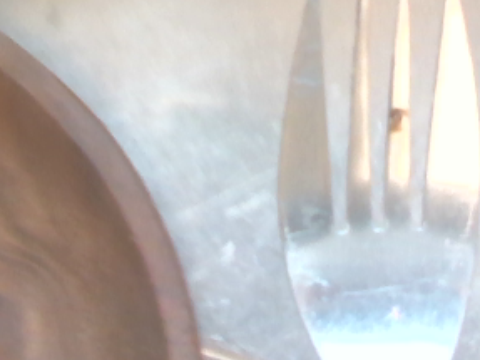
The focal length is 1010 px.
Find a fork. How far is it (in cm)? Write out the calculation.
Pixel: (380, 277)
Edge pixels: (286, 257), (474, 257)
Size in pixels = 474 - 286 = 188 px
True size: about 4.2 cm
Distance from the camera = focal length * true size / size in pixels = 1010 * 4.2 / 188 = 22.6 cm
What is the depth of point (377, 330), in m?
0.232
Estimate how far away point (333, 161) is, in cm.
23.5
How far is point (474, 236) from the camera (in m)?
0.231
